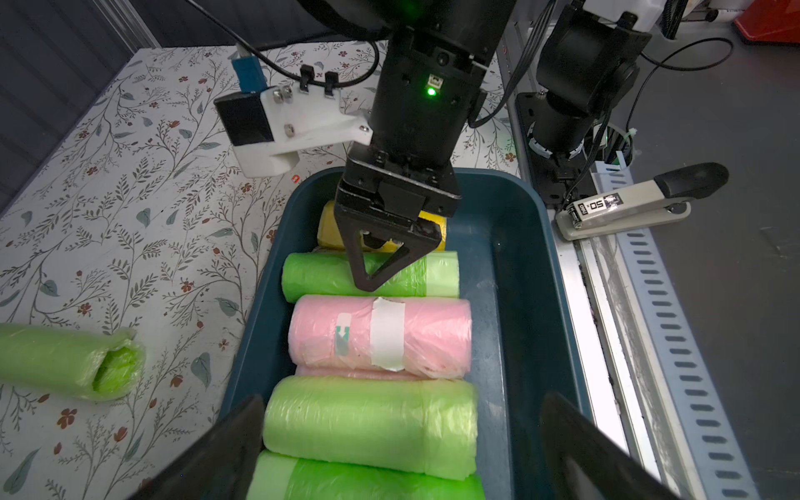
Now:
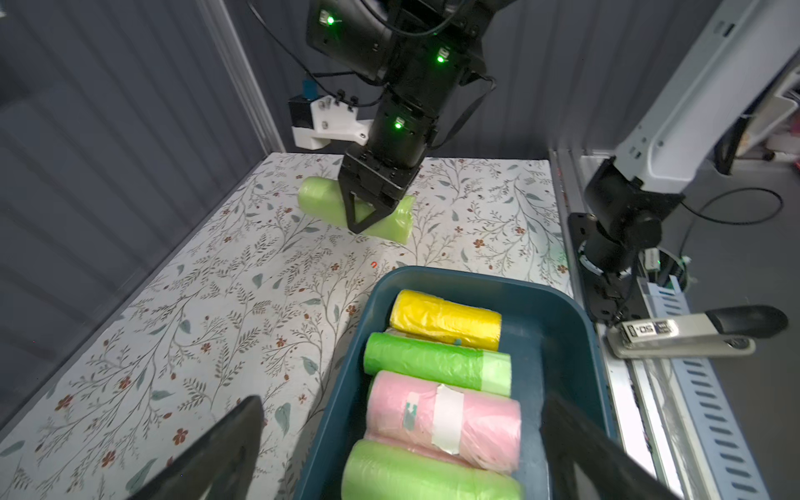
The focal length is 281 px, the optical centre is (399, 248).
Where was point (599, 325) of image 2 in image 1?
[549, 211]
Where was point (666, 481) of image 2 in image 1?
[609, 348]
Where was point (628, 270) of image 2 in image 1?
[578, 148]
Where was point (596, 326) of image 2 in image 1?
[546, 211]
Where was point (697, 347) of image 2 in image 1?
[640, 217]
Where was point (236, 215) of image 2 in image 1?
[99, 137]
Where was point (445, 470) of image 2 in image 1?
[389, 389]
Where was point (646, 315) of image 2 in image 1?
[594, 193]
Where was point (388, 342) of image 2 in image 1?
[309, 261]
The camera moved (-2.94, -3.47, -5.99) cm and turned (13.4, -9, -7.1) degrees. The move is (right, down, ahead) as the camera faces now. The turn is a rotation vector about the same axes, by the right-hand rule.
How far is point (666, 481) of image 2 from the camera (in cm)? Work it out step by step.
Match in image 1: (609, 348)
Lens distortion: small, but non-square pixels can throw off triangulation
Estimated depth ≈ 26.6 cm
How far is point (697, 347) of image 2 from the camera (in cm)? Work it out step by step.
Match in image 1: (640, 217)
Lens distortion: small
With the camera's turn undone = (640, 217) rotated by (-13.4, 9, 7.1) degrees = (732, 322)
Disparity in x = 732 - 697 = 35 px
Pixels from centre = 732 - 399 = 333 px
Depth = (focal length * move right - pixels from centre * move ahead) / disparity = (281 * (-2.94) - 333 * (-5.99)) / 35 = (-826.14 - (-1994.67)) / 35 = 1168.53 / 35 = 33.4 cm
